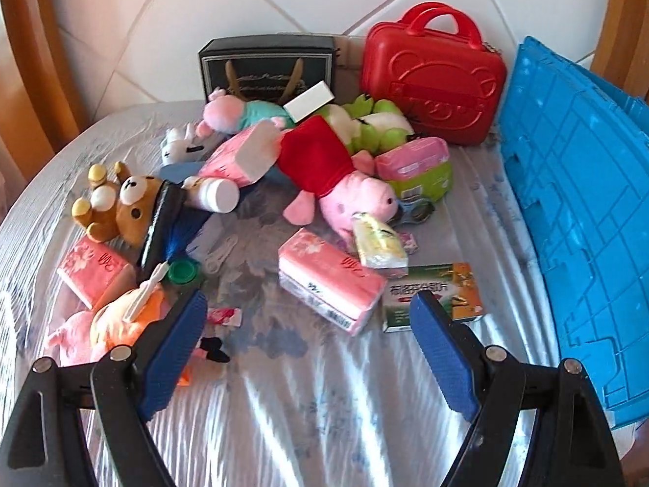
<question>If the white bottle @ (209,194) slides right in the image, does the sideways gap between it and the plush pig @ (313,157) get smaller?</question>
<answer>Yes</answer>
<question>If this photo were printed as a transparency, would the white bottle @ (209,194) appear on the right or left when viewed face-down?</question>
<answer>Right</answer>
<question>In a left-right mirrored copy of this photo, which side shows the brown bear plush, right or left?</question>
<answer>Right</answer>
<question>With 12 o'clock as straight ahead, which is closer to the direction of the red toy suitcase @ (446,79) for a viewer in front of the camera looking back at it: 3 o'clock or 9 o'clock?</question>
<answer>9 o'clock</answer>
